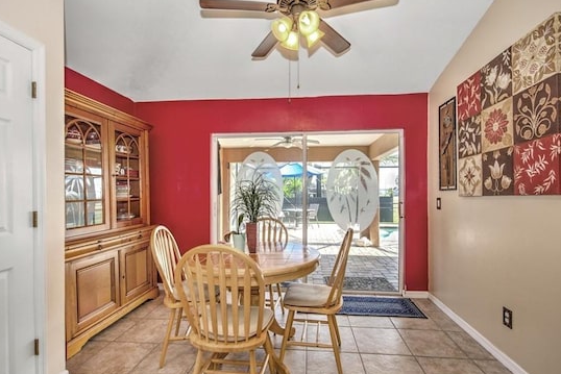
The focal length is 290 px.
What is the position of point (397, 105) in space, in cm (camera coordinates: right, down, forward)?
(141, -98, 360)

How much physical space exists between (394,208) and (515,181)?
168 centimetres

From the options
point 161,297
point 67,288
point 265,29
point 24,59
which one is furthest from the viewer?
point 161,297

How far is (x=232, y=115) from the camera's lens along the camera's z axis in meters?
3.77

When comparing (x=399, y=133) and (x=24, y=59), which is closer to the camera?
(x=24, y=59)

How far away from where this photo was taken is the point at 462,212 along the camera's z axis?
9.06ft

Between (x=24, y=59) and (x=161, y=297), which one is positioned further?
(x=161, y=297)

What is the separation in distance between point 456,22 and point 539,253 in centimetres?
196

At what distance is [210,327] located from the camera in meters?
1.63

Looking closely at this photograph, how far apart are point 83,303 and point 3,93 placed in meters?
1.66

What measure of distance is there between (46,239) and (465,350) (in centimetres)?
311

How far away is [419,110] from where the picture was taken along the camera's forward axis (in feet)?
11.7

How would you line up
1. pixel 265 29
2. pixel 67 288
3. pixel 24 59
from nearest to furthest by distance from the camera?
pixel 24 59 → pixel 67 288 → pixel 265 29

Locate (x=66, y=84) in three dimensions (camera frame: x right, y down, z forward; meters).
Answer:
(-2.01, -0.95, 2.75)

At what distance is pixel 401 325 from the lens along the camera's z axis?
2.78 m

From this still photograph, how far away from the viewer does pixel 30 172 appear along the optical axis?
1.71 meters

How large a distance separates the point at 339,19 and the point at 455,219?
2156 mm

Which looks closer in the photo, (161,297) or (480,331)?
(480,331)

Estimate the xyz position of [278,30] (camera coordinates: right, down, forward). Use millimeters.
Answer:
(-11, -996, 1901)

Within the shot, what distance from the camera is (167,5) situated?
7.77ft

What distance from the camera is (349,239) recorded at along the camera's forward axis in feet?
6.69

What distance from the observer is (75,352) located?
88.1 inches

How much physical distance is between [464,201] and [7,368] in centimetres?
349
